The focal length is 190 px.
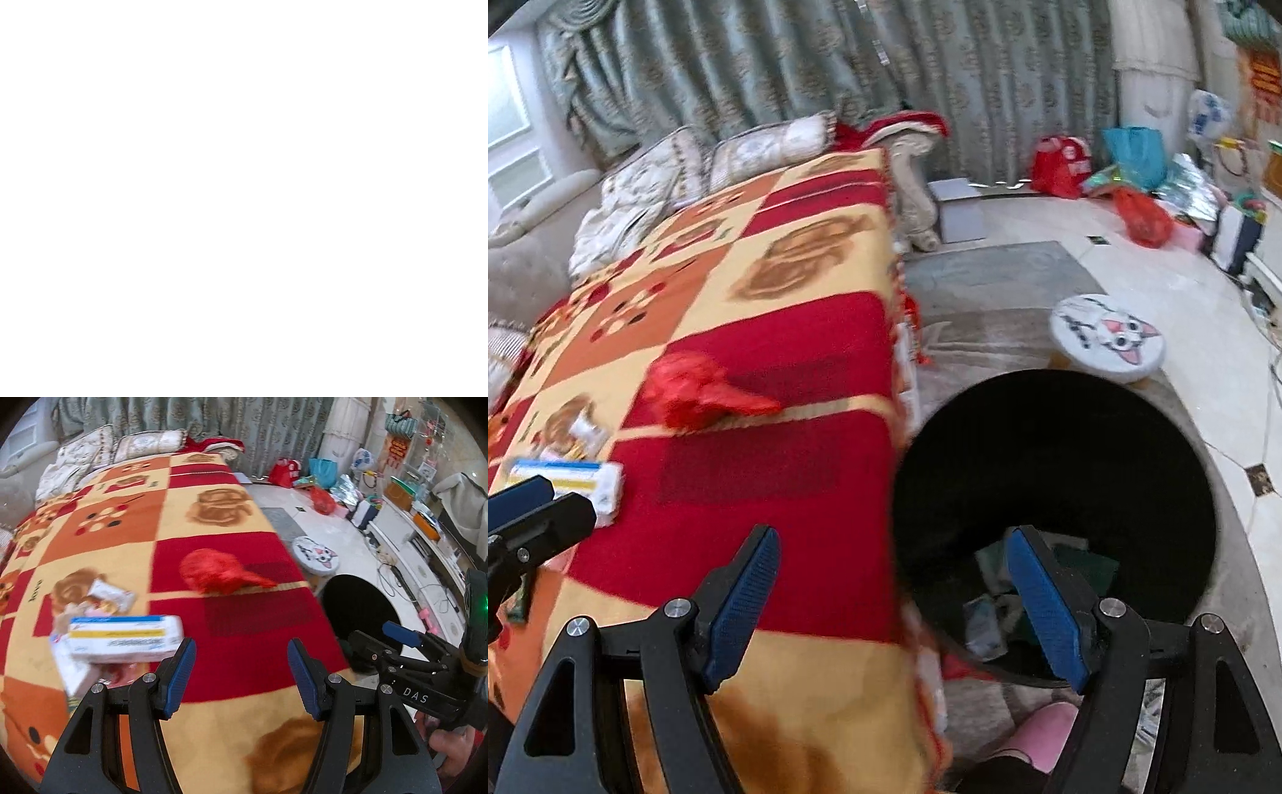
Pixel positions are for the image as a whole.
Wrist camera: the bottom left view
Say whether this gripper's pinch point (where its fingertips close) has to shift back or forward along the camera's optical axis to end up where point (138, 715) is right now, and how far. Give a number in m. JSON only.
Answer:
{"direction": "back", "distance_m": 0.079}

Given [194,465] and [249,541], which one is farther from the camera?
[194,465]

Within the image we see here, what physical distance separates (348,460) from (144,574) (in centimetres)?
240.3

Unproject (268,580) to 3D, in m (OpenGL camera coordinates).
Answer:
(0.036, 0.021, -0.247)

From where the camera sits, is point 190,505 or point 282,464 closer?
point 190,505

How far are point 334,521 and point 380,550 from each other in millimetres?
523

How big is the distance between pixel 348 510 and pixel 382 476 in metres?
0.613

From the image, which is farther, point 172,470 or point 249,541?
point 172,470

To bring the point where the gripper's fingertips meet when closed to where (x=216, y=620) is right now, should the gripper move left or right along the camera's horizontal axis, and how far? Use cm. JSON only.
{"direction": "left", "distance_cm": 3.0}

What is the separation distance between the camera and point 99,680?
143 millimetres

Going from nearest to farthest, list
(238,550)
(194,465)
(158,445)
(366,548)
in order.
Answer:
(238,550) → (194,465) → (158,445) → (366,548)

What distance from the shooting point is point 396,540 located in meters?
1.146

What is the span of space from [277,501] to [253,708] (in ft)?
5.706

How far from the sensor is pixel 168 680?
76 mm

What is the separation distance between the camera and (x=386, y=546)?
4.109 ft

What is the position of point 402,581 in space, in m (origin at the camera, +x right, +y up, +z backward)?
(1.330, 0.126, -1.130)

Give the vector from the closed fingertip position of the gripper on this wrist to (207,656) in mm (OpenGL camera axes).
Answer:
(-37, -31, -67)

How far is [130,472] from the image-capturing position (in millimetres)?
567

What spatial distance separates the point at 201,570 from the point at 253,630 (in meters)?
0.095

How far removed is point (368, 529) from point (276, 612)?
178.7 centimetres

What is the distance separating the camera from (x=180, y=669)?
0.286 ft

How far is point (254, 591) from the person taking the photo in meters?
0.260

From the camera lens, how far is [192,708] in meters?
0.161

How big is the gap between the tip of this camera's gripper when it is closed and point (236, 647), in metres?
0.082

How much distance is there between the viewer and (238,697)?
0.575ft

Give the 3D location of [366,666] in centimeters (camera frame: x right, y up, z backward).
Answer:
(18.6, -10.3, -22.0)

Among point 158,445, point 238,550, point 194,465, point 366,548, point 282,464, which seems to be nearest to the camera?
point 238,550
